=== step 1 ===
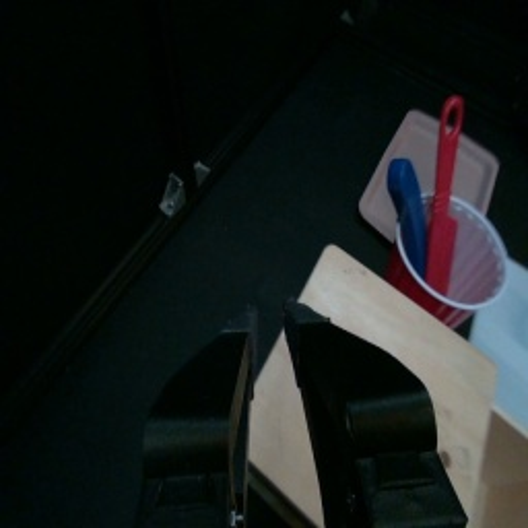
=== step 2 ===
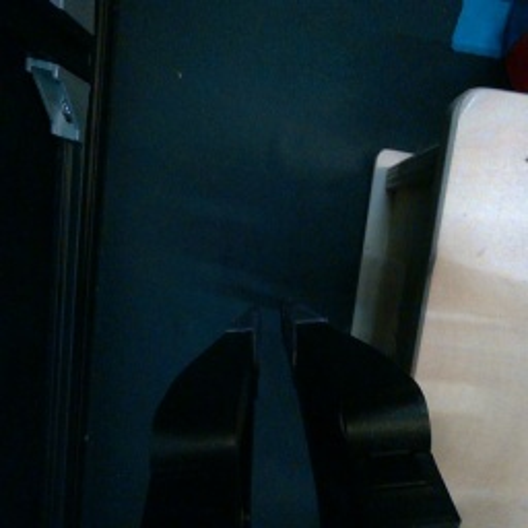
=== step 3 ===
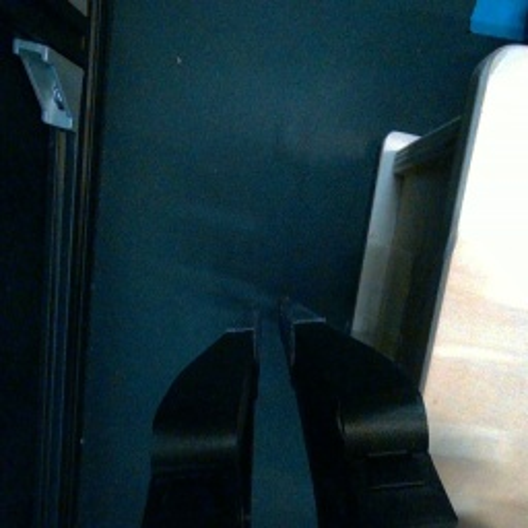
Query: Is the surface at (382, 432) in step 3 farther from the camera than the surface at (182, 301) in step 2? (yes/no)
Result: No.
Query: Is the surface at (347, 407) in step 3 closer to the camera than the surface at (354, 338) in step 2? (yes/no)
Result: Yes.
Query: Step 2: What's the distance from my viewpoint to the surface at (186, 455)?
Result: 7 cm.
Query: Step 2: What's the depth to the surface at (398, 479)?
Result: 7 cm.
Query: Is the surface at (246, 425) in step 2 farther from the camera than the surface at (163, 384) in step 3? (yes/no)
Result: No.
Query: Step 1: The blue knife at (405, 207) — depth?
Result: 29 cm.
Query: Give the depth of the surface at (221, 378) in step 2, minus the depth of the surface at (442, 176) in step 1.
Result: -21 cm.
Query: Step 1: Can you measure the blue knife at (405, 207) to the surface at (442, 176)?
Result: 4 cm.
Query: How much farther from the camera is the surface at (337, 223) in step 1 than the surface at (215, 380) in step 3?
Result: 37 cm.
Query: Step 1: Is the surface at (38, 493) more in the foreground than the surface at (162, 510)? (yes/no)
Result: No.
